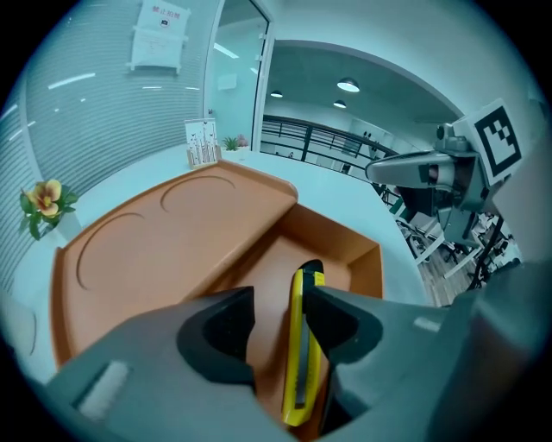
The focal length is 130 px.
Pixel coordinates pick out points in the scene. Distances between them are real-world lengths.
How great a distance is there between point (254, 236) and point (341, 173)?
1.682 feet

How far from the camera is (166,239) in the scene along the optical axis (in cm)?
7.8

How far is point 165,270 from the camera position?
0.062 meters

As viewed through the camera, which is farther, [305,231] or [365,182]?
[365,182]

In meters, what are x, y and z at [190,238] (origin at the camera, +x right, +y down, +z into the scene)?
(-0.063, 0.011, 0.083)

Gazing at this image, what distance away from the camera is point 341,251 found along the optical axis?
0.487 feet

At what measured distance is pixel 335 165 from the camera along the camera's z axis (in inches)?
169.57

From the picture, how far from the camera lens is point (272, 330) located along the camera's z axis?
9.4 cm

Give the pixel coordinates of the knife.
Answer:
(301, 345)

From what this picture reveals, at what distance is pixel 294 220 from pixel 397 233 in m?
0.263

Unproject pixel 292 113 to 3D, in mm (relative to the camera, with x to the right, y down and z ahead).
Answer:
(657, -4796, 4667)

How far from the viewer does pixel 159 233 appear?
0.080 meters

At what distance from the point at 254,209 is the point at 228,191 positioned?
0.042 metres

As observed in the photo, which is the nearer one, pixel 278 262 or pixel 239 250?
pixel 239 250

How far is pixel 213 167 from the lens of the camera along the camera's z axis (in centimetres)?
17.1

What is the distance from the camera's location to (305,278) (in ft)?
0.376
